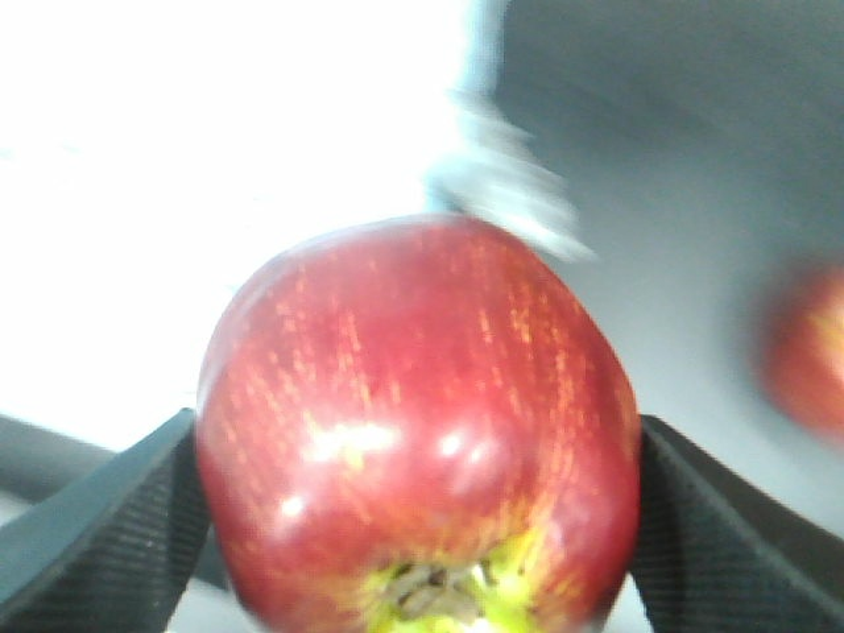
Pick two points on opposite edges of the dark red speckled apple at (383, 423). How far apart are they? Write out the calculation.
True size ≈ 6.8 cm
Edges: (197, 423), (638, 423)
Apparent size = 638 - 197 = 441 px
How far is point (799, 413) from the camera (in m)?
0.313
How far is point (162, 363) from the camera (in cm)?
27.0
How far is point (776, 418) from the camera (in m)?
0.324
